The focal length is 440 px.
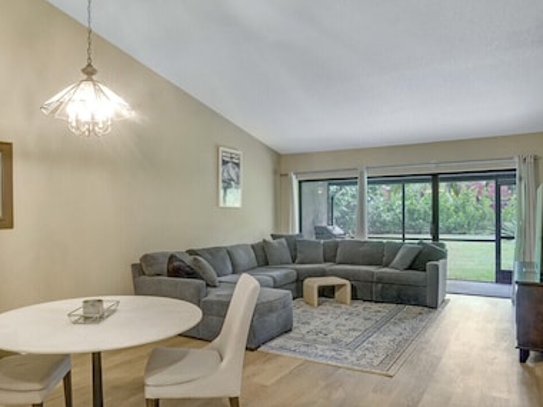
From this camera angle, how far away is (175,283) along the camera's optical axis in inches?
173

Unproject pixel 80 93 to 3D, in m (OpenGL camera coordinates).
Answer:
(-1.16, 0.67, -2.53)

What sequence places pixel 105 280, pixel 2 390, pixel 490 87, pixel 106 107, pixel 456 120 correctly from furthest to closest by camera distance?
pixel 456 120 > pixel 490 87 > pixel 105 280 > pixel 106 107 > pixel 2 390

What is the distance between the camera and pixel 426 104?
5927 millimetres

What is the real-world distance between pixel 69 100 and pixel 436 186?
6354 mm

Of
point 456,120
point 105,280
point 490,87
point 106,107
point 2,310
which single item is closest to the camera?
point 106,107

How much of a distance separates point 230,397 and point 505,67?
4.42m

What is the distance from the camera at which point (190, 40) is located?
4587mm

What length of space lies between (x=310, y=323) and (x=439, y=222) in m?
3.63

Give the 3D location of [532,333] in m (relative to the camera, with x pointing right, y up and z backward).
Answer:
(2.08, -1.06, -3.86)

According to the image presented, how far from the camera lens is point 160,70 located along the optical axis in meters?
5.23

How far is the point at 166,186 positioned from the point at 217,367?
11.5 ft

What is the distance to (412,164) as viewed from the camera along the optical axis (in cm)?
753

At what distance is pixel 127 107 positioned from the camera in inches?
109

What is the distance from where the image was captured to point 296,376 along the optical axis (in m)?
3.38

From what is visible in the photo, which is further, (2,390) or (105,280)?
(105,280)

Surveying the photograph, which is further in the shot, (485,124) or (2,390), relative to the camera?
(485,124)

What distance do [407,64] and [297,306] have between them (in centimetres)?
314

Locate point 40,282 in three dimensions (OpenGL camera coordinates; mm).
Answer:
(-2144, -730, -3788)

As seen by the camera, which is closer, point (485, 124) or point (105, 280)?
point (105, 280)

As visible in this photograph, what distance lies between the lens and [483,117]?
20.7 feet

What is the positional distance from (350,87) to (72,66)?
3.22 meters

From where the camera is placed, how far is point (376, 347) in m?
4.13
